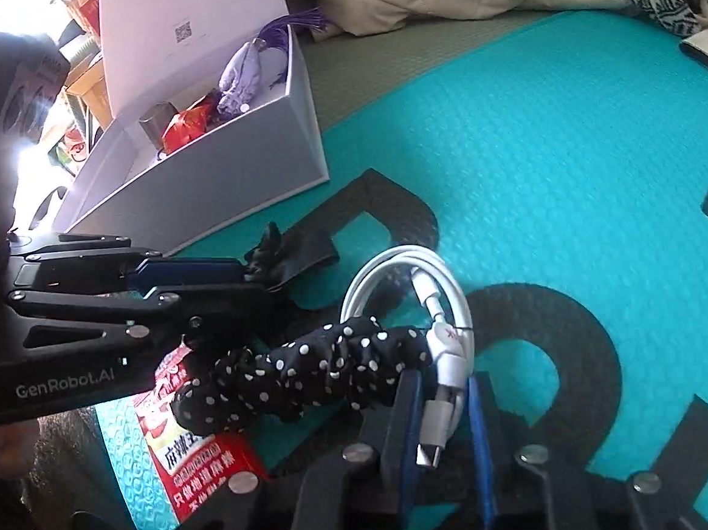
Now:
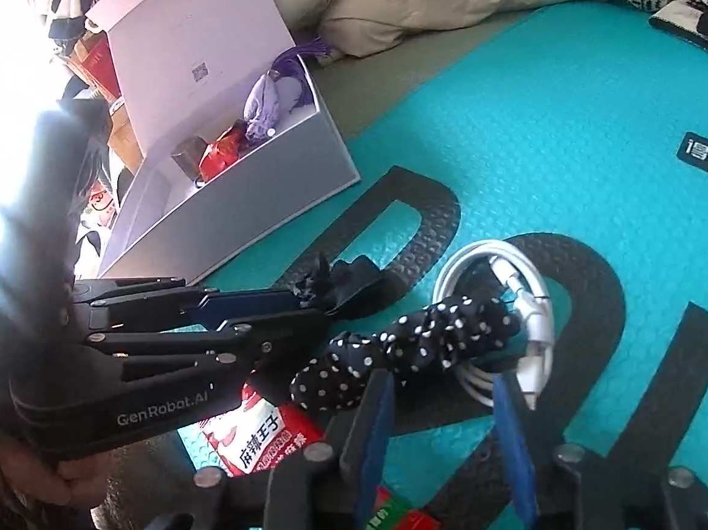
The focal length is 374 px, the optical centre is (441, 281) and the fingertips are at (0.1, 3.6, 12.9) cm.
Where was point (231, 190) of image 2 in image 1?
[192, 168]
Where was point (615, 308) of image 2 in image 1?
[610, 394]
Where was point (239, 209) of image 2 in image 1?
[198, 191]
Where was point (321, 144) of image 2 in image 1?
[292, 130]
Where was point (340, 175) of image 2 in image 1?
[307, 170]
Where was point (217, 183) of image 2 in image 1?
[179, 158]
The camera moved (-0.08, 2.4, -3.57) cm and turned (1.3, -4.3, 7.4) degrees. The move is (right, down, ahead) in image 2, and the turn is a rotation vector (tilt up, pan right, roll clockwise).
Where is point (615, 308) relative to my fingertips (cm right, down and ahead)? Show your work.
In image 1: (610, 394)
Lens distortion: too large to triangulate
Depth ≈ 15.4 cm
Right of the camera ≈ 7.8 cm
Down from the camera ≈ 1.2 cm
From the fingertips = (right, down, depth) - fingertips = (7.8, 1.2, 15.4) - (0.1, 3.6, 12.9) = (7.7, -2.4, 2.5) cm
Would the fingertips close on that exact spot? no
